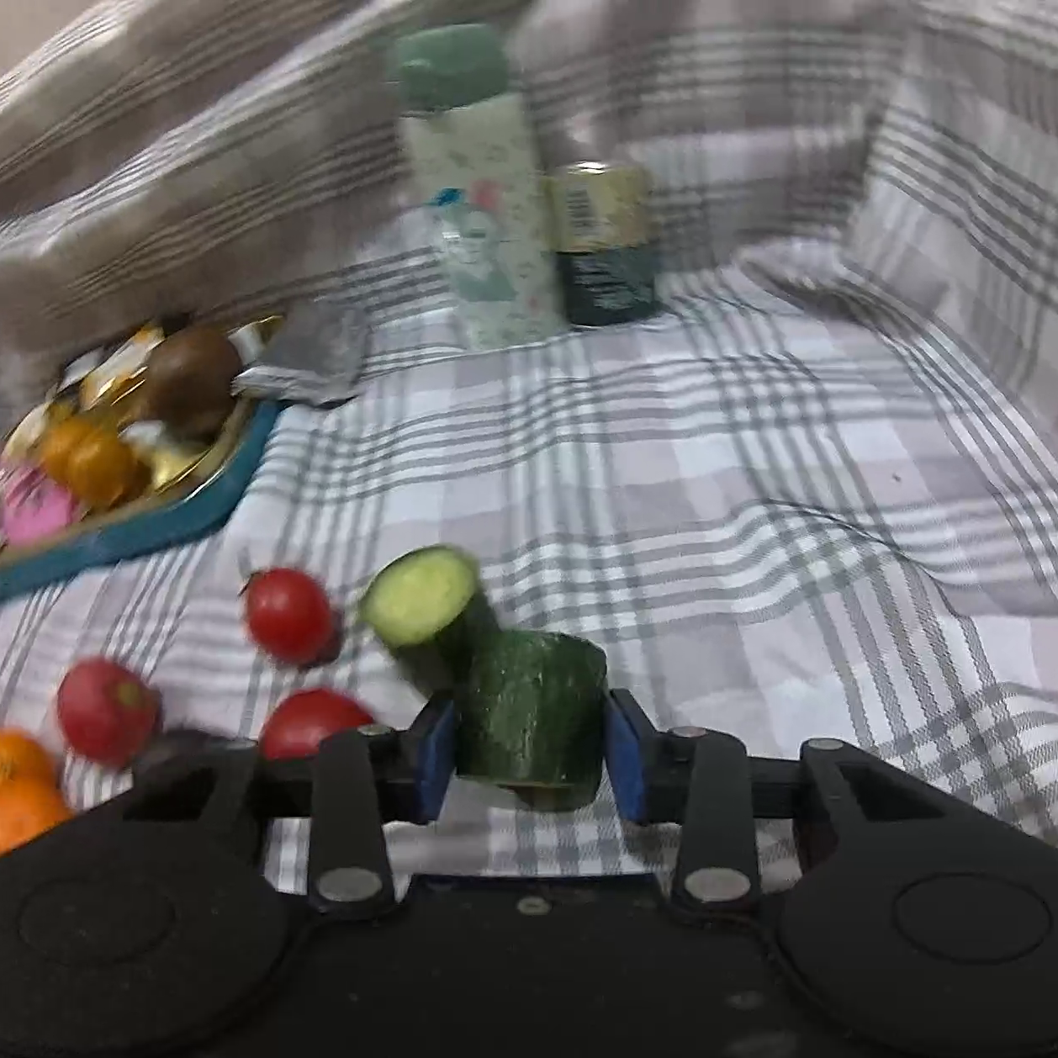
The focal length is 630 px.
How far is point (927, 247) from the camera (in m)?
0.247
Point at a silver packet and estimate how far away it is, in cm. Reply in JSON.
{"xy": [312, 358], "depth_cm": 32.9}
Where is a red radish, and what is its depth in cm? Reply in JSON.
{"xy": [107, 707], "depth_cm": 17.7}
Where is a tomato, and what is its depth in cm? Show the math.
Location: (289, 616)
Opposite edges: (270, 569), (308, 665)
Size in the image = √((308 - 270)² + (665 - 569)²) = 103 px
True size ≈ 3.5 cm
Depth = focal length · true size / size in the image = 630 · 3.5 / 103 = 21.4 cm
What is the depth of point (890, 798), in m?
0.073
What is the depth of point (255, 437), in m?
0.287
